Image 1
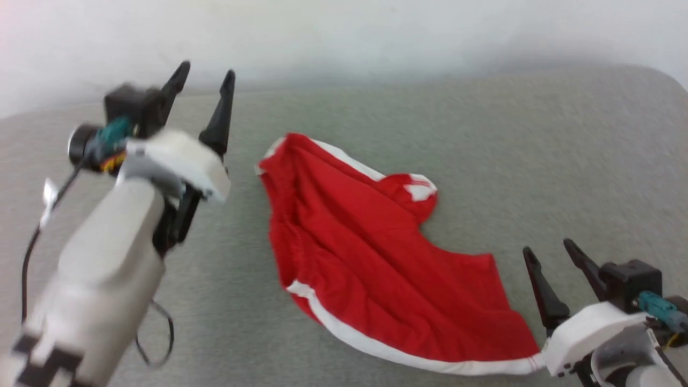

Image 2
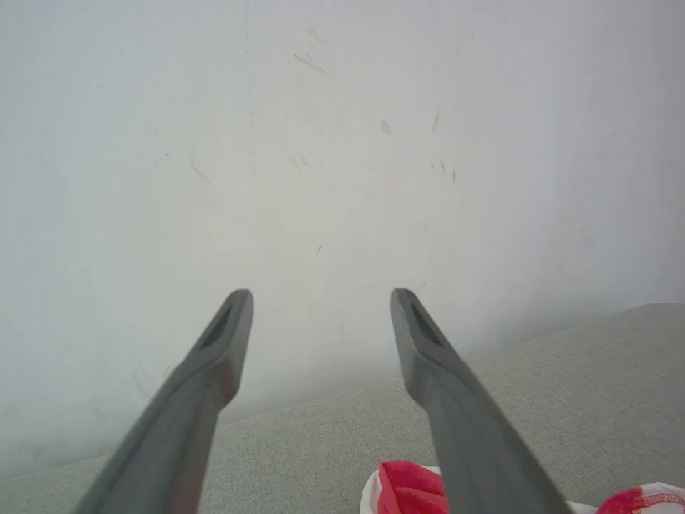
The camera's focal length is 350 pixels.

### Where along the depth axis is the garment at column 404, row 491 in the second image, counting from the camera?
24.3 cm

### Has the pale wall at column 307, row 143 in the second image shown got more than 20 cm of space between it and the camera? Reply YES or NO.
YES

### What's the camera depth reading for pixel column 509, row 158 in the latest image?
47.5 cm

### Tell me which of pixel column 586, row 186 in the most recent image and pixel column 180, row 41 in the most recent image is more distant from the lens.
pixel column 586, row 186 in the most recent image

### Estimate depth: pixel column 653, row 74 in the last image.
49.6 cm

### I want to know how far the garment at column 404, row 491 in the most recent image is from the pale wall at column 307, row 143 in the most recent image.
33.6 cm

